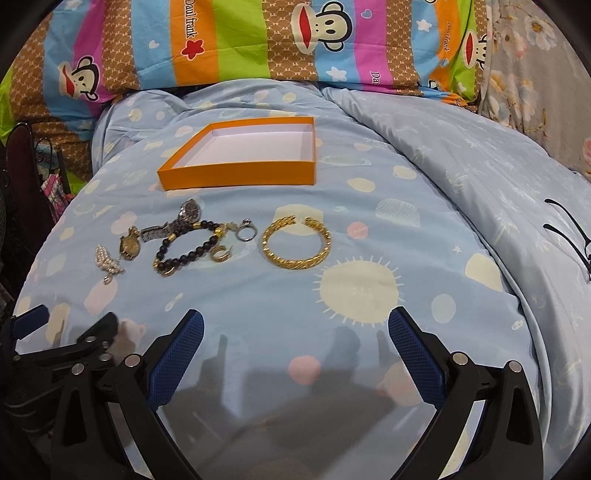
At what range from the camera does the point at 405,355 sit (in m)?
0.09

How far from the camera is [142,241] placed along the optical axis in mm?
207

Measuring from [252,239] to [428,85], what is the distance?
908 millimetres

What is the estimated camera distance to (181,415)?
0.10 metres

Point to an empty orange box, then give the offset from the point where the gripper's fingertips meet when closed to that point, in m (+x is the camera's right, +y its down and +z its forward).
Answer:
[236, 174], offset (-0.071, -0.123, 0.122)

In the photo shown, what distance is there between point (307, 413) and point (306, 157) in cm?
30.5

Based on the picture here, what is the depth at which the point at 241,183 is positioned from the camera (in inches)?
10.27

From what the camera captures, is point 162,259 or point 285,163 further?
point 285,163

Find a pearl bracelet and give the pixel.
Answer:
[107,260]

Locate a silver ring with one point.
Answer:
(246, 233)

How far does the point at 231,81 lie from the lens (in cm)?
50.6

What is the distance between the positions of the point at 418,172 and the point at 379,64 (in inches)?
22.54

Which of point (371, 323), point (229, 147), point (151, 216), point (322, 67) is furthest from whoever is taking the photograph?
point (322, 67)

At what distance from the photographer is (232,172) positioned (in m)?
0.25

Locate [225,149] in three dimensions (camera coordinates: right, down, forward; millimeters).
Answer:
(-121, -169, 351)

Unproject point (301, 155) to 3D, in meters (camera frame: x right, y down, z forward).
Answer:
(0.008, -0.138, 0.320)

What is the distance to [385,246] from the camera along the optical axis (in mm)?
193

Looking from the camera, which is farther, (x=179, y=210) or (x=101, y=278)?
(x=179, y=210)

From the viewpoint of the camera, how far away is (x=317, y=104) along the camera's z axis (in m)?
0.49

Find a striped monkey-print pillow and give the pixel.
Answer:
(259, 41)

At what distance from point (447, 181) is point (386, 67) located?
0.62m

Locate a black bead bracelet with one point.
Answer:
(188, 251)

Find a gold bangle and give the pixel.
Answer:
(296, 244)
